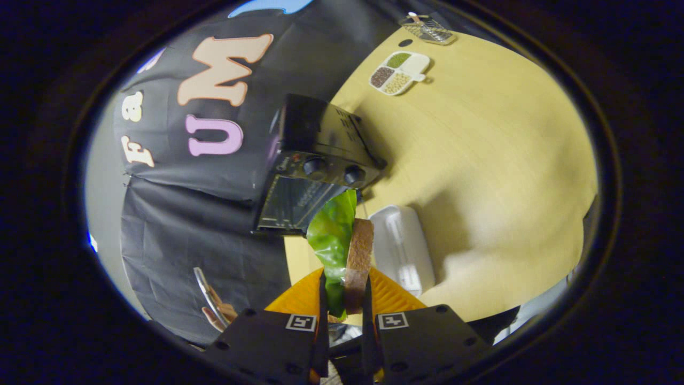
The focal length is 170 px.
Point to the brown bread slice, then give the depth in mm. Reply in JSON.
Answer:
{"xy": [358, 256], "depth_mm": 108}

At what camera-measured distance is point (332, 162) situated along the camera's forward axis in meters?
0.249

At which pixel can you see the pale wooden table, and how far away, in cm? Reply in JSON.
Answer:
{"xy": [491, 160], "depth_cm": 15.9}

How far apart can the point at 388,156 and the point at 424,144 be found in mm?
84

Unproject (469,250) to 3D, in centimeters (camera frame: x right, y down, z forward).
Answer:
(15.3, 7.3, 17.0)

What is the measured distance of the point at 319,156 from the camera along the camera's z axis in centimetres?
23.1

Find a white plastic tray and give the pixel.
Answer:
(403, 246)

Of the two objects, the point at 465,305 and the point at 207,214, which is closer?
the point at 465,305

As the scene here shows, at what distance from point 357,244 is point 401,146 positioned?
256 millimetres

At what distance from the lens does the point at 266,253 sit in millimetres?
999

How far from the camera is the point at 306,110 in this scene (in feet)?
0.913

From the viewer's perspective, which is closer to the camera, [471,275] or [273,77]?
[471,275]

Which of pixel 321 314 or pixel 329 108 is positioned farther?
pixel 329 108

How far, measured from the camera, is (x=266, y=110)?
56.9cm

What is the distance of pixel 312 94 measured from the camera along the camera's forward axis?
55.3 centimetres

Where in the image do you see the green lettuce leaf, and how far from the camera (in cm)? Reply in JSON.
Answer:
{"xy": [333, 235], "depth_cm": 11.5}

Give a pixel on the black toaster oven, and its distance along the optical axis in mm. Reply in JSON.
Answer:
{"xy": [315, 160], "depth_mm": 232}

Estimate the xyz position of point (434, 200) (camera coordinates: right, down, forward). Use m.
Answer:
(0.127, 0.002, 0.231)

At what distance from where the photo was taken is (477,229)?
167 mm

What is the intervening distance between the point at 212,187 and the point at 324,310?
1.157 m

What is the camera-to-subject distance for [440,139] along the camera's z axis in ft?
0.754

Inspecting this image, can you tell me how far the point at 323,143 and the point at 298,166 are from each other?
0.173 feet
